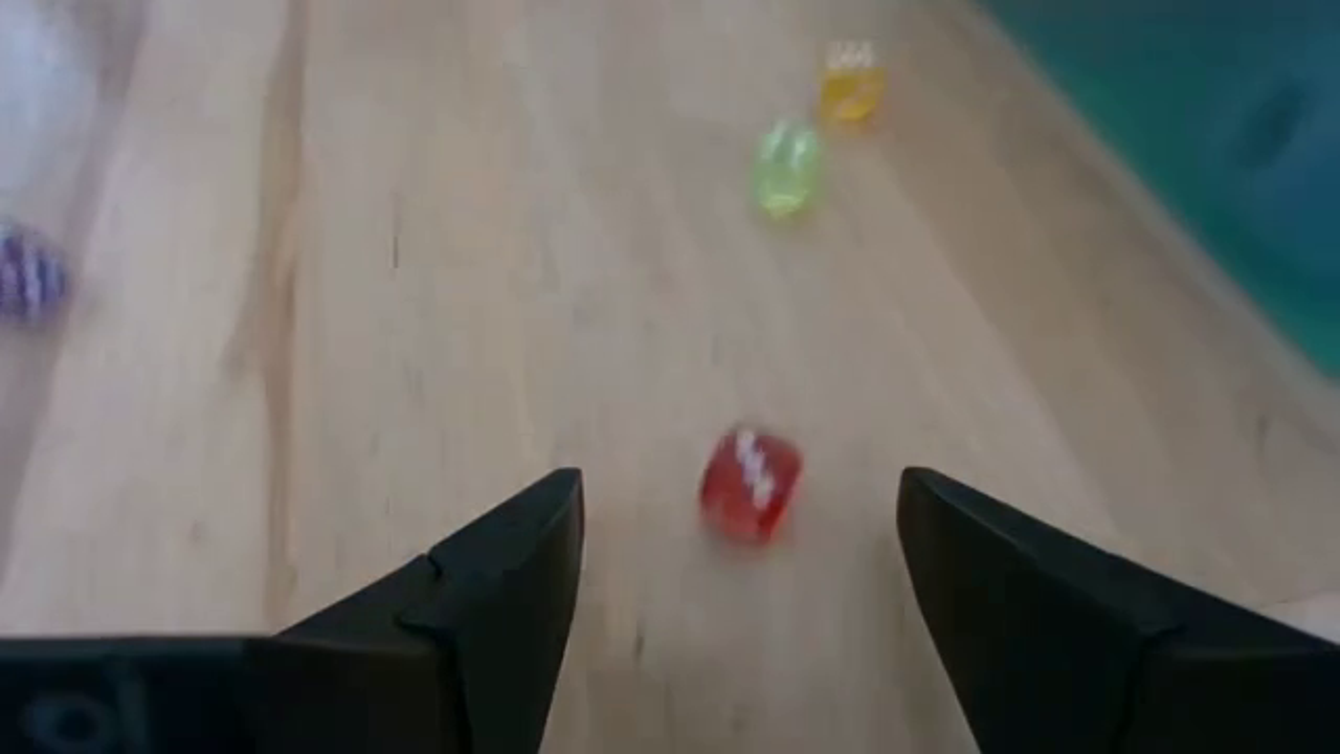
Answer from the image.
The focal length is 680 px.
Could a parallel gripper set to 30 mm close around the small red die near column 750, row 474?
Yep.
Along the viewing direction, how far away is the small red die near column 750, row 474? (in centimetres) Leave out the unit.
11.9
